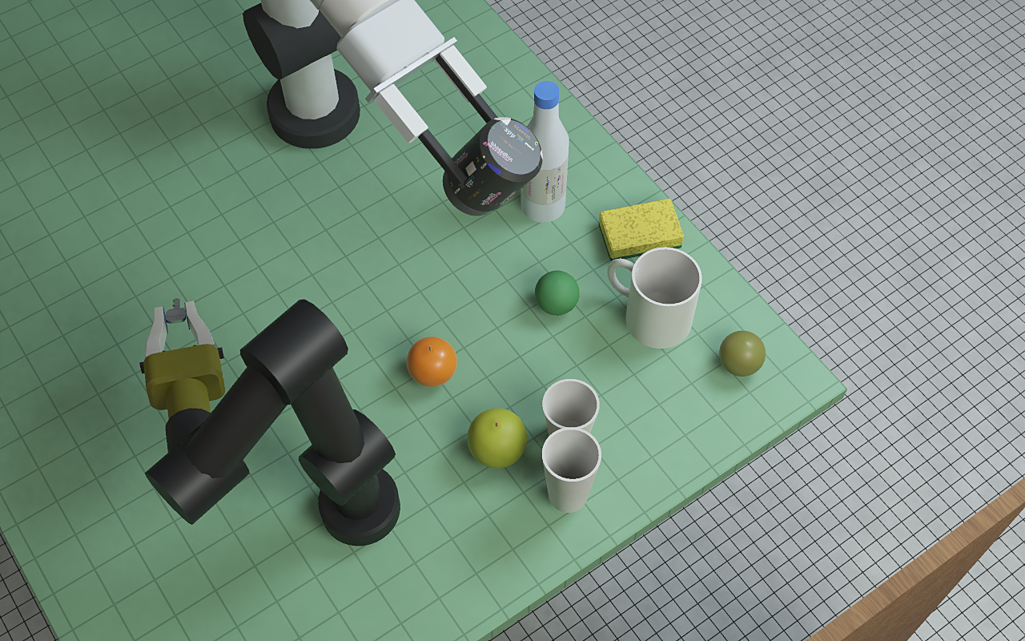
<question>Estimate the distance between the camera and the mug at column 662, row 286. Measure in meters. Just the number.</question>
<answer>1.65</answer>
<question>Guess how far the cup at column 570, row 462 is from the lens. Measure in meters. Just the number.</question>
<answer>1.50</answer>
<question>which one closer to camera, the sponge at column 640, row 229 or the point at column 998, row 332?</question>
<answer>sponge at column 640, row 229</answer>
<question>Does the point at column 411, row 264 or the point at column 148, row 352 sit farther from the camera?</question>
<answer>point at column 411, row 264</answer>
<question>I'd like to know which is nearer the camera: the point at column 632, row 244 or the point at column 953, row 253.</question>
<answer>point at column 632, row 244</answer>
